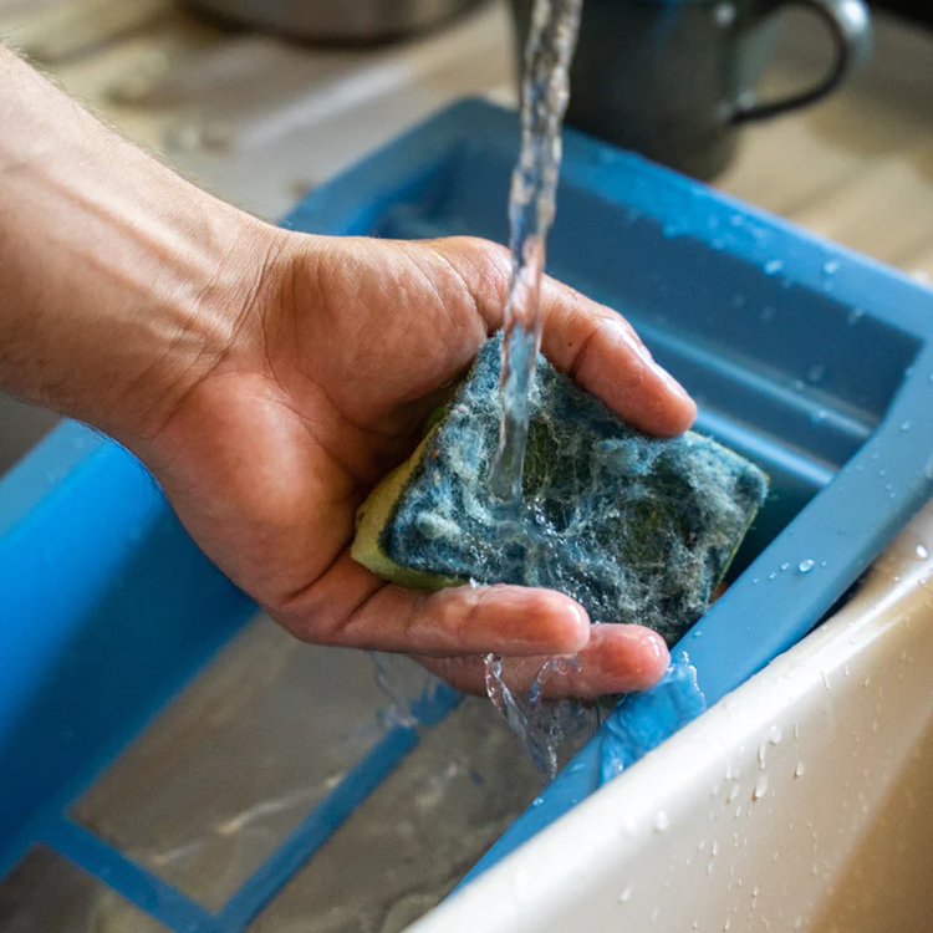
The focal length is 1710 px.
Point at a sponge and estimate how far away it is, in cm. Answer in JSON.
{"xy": [569, 506], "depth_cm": 44.3}
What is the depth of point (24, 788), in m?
0.487
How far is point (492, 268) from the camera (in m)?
0.454
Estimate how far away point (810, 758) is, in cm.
41.7
